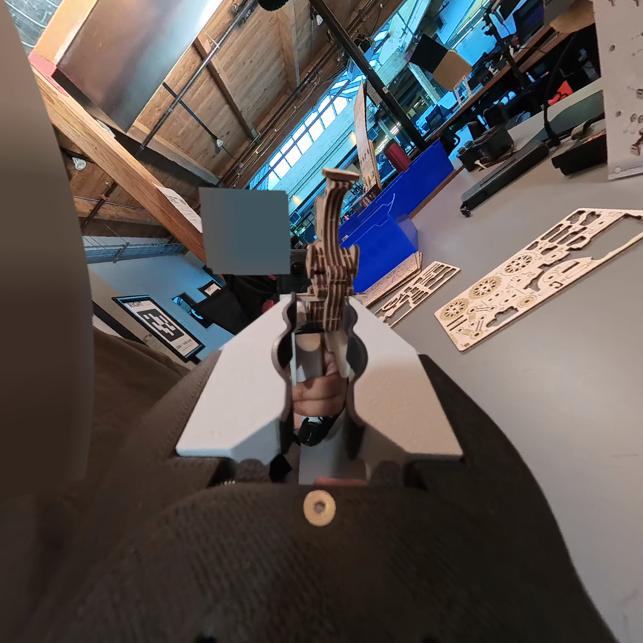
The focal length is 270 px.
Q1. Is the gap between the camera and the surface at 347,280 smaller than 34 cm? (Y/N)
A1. Y

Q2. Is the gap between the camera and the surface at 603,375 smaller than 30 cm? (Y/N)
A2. Y

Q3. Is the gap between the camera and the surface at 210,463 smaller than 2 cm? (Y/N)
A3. N

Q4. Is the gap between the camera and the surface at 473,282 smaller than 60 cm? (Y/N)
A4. Y

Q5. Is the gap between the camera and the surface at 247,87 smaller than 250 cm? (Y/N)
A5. N

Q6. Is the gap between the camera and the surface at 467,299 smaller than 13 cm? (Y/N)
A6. N

